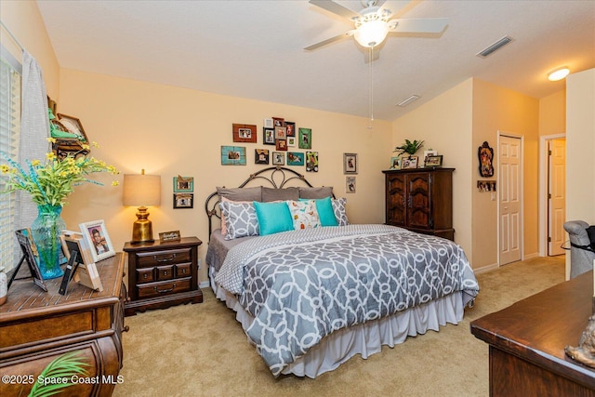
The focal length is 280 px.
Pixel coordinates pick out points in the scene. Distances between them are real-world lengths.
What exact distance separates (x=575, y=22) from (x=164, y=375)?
504 cm

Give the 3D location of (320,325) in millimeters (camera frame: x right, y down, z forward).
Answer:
(141, 787, 1750)

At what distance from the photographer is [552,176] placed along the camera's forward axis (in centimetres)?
495

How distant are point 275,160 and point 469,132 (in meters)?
2.72

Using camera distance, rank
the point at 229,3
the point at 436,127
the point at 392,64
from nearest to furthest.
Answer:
the point at 229,3 → the point at 392,64 → the point at 436,127

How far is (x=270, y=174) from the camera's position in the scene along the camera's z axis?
3988mm

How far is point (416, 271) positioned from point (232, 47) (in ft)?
8.70

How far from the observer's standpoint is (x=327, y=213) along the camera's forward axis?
346 centimetres

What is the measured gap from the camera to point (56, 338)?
1.06 m

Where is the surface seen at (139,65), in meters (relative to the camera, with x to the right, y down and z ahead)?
(-1.64, -1.38, 2.94)

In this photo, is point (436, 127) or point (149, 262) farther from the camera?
point (436, 127)

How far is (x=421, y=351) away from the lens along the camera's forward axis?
2.13 meters

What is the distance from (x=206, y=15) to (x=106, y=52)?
1131mm

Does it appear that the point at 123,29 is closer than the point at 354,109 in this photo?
Yes

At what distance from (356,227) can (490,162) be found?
2627 millimetres

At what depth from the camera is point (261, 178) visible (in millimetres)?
3930

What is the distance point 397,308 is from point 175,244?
2211mm

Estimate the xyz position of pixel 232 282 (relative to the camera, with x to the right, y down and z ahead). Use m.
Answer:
(-0.52, 0.67, 2.28)

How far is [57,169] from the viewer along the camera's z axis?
1.40 m

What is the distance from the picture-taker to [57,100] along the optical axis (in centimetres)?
276

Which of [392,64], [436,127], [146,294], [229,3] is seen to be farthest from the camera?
[436,127]

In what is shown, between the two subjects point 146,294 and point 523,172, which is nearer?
point 146,294

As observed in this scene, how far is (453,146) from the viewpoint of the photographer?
414 centimetres
